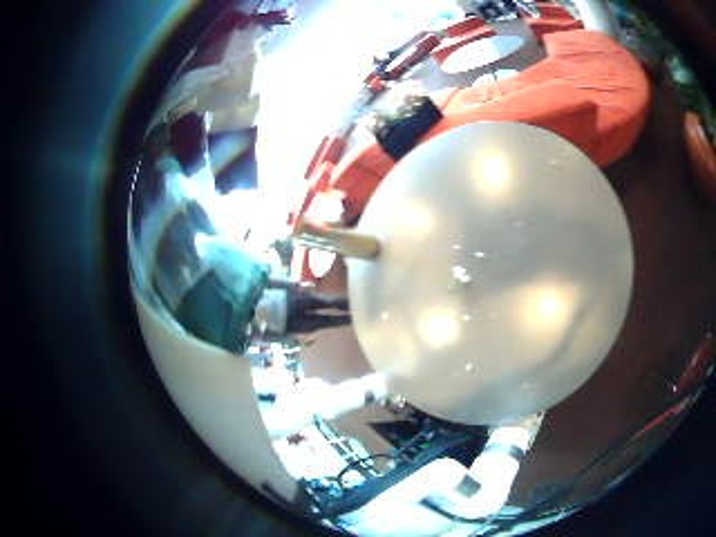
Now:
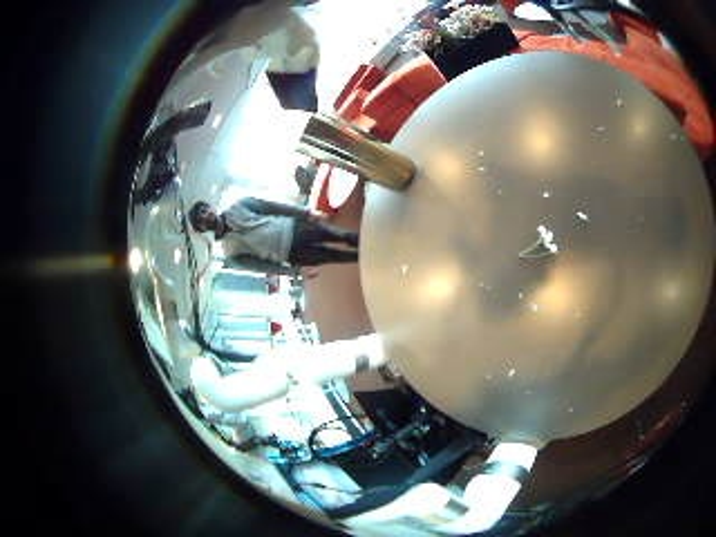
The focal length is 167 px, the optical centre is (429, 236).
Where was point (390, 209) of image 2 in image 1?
[368, 275]
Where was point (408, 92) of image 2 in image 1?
[368, 166]
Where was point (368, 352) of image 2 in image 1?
[372, 387]
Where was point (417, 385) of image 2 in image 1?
[419, 405]
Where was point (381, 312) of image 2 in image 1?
[377, 353]
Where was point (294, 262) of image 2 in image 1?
[292, 331]
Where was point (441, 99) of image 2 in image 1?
[389, 189]
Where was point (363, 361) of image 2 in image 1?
[370, 395]
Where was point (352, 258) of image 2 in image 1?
[344, 320]
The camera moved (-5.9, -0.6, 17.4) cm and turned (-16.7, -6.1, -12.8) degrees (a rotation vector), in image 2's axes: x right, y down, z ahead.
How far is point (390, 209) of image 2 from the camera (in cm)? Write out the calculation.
In image 1: (368, 275)
Lens distortion: small
Without the rotation = (368, 275) rotated by (16.7, 6.1, 12.8) degrees = (387, 214)
Shift in y = 214 - 209 = 5 px, too small to triangulate
Depth ~ 46.2 cm
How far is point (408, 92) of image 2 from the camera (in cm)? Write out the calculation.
In image 1: (368, 166)
Lens distortion: too large to triangulate
Depth ~ 108.4 cm
